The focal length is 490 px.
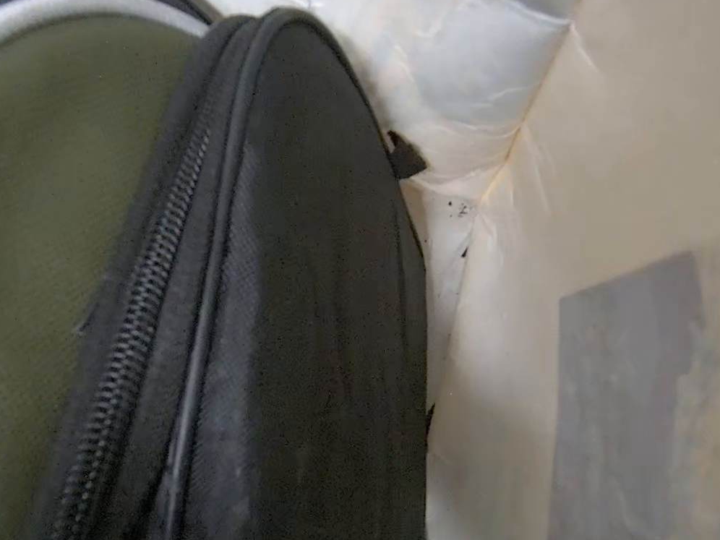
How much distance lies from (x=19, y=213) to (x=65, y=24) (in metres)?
0.044

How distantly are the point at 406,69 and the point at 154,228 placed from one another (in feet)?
0.368

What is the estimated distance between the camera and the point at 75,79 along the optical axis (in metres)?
0.100

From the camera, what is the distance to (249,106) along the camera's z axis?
0.111 meters

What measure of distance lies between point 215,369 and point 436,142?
147 millimetres

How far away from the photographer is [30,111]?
9.0 cm

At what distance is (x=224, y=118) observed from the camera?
0.109 m

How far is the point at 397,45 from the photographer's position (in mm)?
168

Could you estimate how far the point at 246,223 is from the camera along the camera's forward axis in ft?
0.335

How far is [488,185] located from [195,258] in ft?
0.540

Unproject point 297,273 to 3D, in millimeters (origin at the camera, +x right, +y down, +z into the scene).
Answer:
(-15, 1, 111)

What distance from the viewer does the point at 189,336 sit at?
0.275ft

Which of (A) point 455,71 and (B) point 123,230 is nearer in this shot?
(B) point 123,230

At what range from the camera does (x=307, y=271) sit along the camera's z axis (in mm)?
116

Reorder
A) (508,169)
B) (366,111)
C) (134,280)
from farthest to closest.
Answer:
(508,169) > (366,111) > (134,280)

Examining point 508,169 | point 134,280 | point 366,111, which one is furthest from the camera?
point 508,169

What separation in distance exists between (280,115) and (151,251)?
0.153 ft

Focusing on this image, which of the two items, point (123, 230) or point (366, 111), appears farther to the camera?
point (366, 111)

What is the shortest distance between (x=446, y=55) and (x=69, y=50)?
113 millimetres

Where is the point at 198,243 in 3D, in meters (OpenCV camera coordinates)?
(-0.032, -0.005, 0.094)

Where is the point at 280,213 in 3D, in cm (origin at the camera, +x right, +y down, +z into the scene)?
(-1.8, -1.1, 11.0)

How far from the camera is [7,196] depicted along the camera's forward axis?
0.082m
